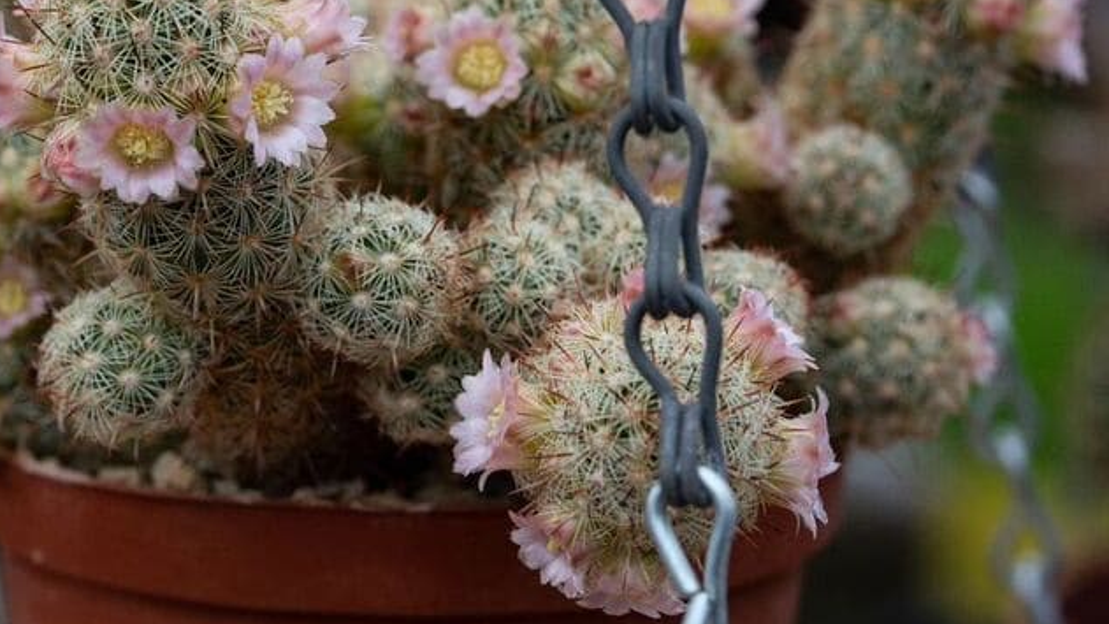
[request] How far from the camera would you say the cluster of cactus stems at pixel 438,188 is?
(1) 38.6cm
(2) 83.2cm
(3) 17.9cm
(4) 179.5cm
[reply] (1) 38.6cm
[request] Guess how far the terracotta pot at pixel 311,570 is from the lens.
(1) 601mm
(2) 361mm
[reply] (2) 361mm
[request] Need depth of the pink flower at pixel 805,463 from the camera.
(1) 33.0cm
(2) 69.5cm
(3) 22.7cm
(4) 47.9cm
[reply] (1) 33.0cm
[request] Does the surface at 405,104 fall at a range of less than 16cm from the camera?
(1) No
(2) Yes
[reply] (1) No
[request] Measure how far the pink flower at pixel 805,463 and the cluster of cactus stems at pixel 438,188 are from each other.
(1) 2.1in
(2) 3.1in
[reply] (2) 3.1in
